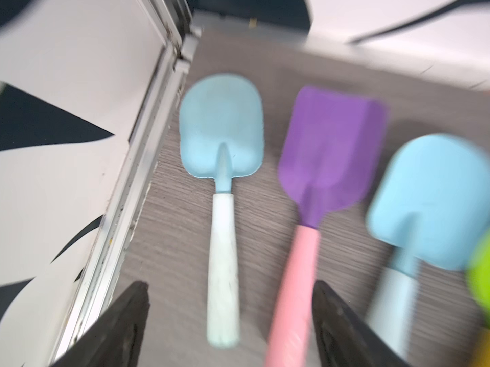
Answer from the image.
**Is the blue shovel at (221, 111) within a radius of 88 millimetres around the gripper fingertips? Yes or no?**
no

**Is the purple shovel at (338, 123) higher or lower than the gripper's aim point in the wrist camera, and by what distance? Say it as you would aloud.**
up: thirty-six millimetres

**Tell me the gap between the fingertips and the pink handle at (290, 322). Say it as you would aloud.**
ninety-one millimetres

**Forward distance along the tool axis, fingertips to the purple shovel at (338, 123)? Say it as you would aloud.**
one hundred fourteen millimetres

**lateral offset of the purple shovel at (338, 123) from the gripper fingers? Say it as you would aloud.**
right: ninety-one millimetres

